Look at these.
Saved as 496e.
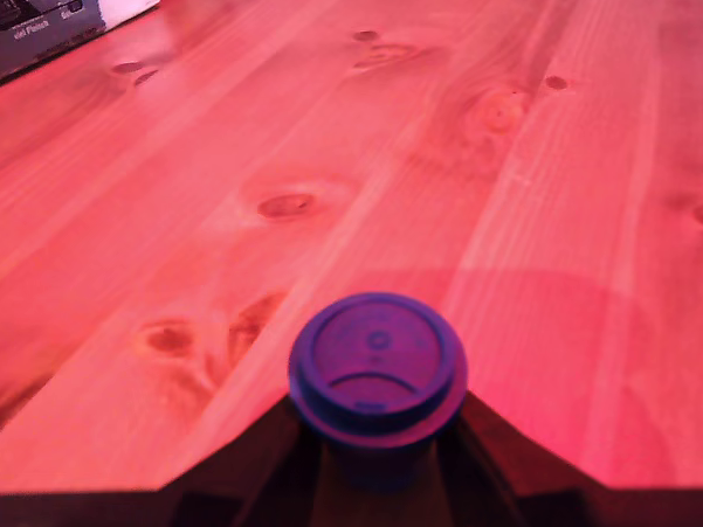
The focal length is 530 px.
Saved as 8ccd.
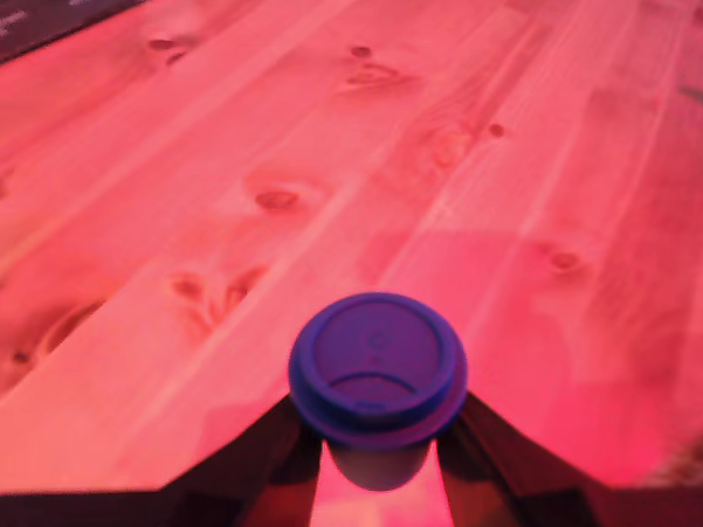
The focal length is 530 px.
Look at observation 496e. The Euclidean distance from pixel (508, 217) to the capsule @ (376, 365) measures 4.4 inches.
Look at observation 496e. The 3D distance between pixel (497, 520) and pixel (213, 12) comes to 13.3 inches.
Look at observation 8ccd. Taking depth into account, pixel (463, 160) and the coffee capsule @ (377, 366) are 9.2 inches apart.
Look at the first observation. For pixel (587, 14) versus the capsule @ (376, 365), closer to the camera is the capsule @ (376, 365).
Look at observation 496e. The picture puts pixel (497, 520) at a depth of 3.1 inches.
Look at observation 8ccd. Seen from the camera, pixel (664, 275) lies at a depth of 10.9 inches.
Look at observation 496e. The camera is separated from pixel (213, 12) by 13.1 inches.
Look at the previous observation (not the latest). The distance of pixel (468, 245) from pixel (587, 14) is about 8.3 inches.
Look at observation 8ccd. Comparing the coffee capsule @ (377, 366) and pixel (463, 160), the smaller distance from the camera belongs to the coffee capsule @ (377, 366).
